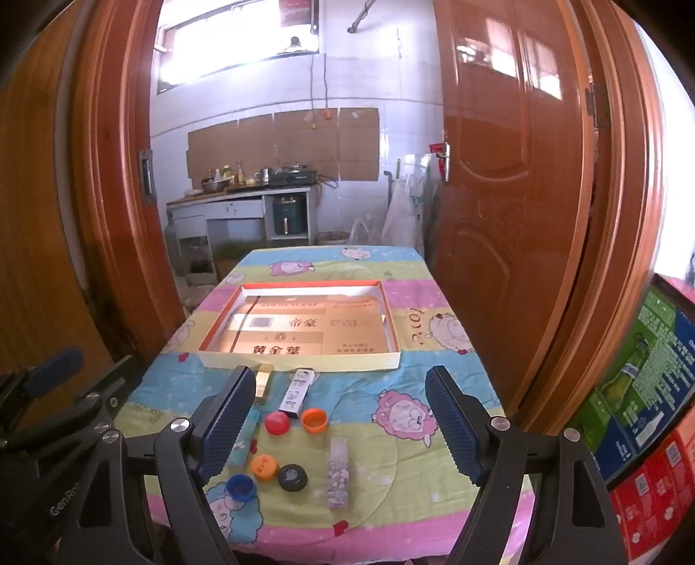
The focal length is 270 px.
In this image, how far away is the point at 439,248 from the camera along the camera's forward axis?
1.241 m

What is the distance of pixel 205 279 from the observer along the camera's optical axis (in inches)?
83.05

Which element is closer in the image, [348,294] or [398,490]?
[398,490]

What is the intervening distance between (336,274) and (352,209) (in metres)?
1.735

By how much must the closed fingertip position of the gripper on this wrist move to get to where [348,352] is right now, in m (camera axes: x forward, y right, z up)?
(0.277, 0.007, -0.048)

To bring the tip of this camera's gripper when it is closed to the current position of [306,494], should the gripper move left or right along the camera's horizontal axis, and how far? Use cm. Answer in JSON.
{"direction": "left", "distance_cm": 3.7}

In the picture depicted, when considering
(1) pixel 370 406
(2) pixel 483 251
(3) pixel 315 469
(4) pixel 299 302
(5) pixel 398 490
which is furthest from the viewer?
(2) pixel 483 251

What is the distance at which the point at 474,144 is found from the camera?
752 millimetres

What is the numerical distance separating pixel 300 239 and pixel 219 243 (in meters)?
0.718

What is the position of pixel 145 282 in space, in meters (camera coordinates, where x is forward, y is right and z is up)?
(0.375, -0.343, 0.026)

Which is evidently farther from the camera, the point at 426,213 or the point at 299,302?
the point at 426,213

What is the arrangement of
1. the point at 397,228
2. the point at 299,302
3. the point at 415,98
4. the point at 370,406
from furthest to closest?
the point at 415,98 → the point at 397,228 → the point at 299,302 → the point at 370,406

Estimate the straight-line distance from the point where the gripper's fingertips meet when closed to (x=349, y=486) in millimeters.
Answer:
178

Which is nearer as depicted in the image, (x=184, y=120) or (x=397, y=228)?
(x=397, y=228)

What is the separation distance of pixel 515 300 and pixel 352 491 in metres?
0.647

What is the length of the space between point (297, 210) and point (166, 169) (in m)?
1.632

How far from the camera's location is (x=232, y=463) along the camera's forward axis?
23.7cm

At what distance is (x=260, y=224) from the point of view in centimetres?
211.8

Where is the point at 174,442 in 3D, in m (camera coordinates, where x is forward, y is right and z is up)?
(0.061, -0.051, -0.044)

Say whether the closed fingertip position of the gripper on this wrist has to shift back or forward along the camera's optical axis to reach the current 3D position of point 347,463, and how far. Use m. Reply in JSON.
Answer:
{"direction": "forward", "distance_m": 0.100}

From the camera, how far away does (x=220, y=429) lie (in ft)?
0.254

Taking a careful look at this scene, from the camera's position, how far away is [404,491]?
211 millimetres

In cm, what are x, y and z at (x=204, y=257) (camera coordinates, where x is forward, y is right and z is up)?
(207.3, -119.0, 34.3)

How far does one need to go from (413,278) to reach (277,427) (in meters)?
0.483

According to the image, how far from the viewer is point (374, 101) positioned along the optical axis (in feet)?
5.941

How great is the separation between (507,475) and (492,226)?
845 mm

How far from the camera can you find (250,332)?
1.473ft
